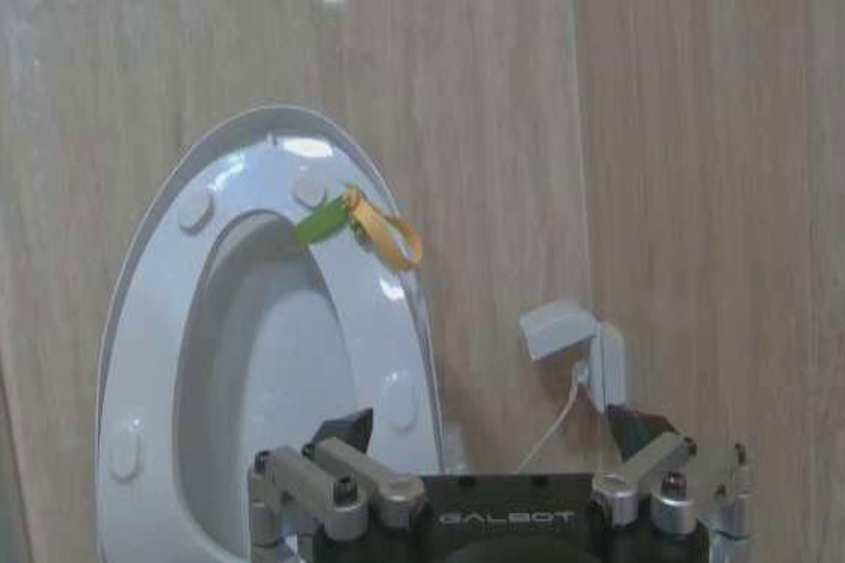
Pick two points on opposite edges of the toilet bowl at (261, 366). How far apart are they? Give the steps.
Real span ≈ 38.1 cm
Edge pixels: (100, 366), (432, 366)
Span in pixels = 432 - 100 = 332 px
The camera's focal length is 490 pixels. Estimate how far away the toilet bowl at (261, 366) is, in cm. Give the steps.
Depth = focal length × real span / span in pixels = 490 × 38.1 / 332 = 56.2 cm
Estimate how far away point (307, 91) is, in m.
0.856
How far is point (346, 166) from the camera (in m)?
0.586
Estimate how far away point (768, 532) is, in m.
0.450
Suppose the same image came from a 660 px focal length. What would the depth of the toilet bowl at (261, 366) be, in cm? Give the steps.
Depth = focal length × real span / span in pixels = 660 × 38.1 / 332 = 75.7 cm
